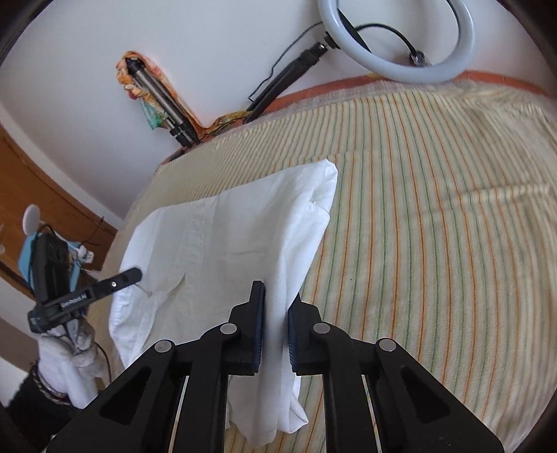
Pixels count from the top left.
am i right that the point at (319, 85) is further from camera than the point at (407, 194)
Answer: yes
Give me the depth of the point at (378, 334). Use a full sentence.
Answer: Looking through the camera, the point at (378, 334) is about 11.2 cm away.
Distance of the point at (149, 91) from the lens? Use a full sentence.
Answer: The camera is separated from the point at (149, 91) by 36.3 cm.
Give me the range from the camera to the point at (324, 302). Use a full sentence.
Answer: The point at (324, 302) sits 14.3 cm from the camera.
